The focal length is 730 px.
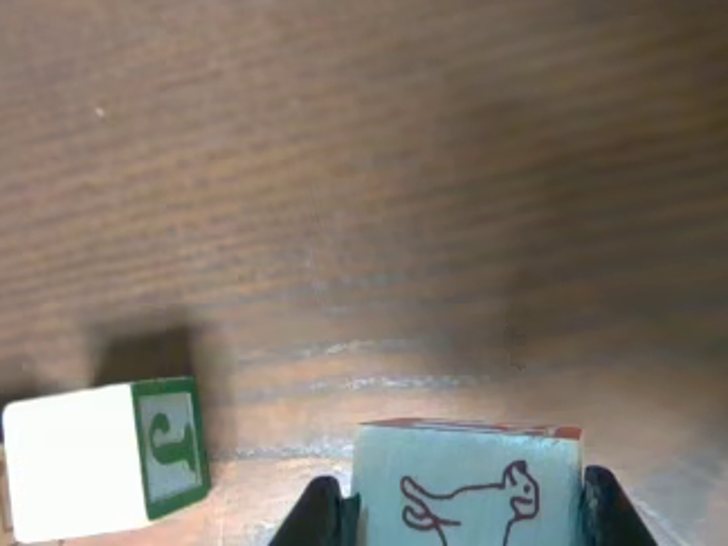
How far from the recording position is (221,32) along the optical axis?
195 mm

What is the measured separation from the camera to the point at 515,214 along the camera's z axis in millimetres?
172

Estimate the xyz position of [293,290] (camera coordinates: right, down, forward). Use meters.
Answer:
(-0.017, 0.004, 0.184)

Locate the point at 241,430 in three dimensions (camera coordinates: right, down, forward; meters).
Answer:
(-0.030, 0.039, 0.184)

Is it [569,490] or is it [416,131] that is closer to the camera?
[569,490]

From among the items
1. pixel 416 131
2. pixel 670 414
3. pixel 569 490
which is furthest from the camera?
pixel 416 131

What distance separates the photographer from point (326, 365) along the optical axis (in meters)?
0.180

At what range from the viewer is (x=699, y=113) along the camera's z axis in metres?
0.162

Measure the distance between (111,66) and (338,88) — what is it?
63mm

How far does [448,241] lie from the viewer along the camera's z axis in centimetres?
17.5

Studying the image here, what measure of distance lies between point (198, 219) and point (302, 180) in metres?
0.029

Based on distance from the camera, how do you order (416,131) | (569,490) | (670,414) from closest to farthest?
(569,490)
(670,414)
(416,131)

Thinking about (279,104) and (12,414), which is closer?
(12,414)

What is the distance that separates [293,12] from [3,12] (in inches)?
3.29

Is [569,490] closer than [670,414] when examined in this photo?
Yes

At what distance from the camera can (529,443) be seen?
80 millimetres

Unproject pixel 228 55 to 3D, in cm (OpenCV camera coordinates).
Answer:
(-3.5, -5.6, 19.4)

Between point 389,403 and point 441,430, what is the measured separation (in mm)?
93

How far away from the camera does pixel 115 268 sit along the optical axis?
0.645 feet

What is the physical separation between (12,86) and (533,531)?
0.625 feet

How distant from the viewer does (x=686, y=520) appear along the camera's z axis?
156 mm

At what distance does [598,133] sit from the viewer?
168 millimetres

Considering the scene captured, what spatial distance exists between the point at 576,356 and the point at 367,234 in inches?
2.29
